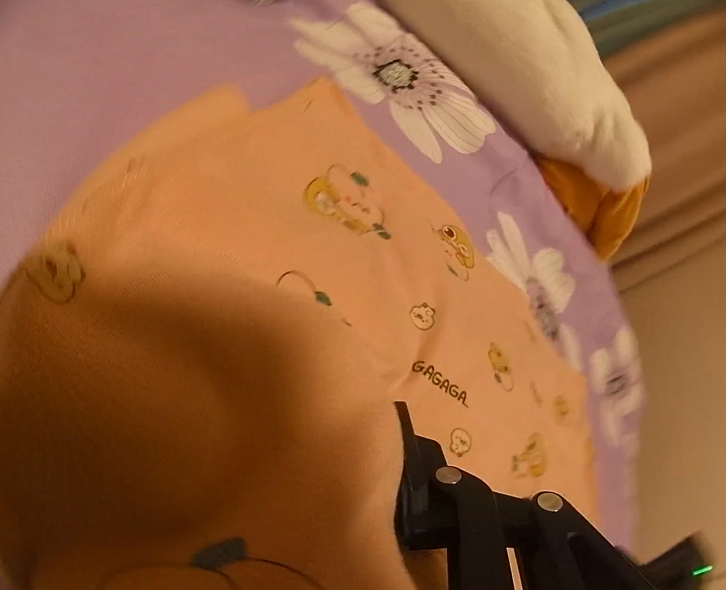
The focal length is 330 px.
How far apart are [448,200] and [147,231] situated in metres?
0.226

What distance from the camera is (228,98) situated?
0.448 ft

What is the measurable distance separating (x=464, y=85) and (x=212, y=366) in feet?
1.320

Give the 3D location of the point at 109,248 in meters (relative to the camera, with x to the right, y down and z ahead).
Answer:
(-0.071, -0.015, 0.074)

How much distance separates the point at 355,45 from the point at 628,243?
4.492 ft

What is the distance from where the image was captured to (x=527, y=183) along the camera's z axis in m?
0.357

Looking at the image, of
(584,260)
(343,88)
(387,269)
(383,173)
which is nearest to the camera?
(387,269)

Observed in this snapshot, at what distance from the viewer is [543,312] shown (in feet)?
1.053

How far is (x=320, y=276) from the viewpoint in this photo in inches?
5.03

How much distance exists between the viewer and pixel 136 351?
0.070 m

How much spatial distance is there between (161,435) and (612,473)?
0.580 meters

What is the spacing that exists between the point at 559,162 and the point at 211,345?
0.464m

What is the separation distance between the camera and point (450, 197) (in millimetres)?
266

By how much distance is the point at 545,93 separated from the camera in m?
0.292

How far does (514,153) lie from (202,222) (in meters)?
0.373

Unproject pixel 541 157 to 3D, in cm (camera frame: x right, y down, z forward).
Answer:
(23.9, -19.2, 38.1)

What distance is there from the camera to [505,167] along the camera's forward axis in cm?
34.8

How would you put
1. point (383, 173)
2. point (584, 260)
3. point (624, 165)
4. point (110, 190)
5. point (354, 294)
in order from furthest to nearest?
point (584, 260)
point (624, 165)
point (383, 173)
point (354, 294)
point (110, 190)

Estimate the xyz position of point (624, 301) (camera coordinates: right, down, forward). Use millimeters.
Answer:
(1212, -2, 1209)

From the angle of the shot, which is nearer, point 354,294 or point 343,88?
point 354,294

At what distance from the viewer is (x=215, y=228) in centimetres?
10.5

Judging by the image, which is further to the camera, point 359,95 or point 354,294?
point 359,95
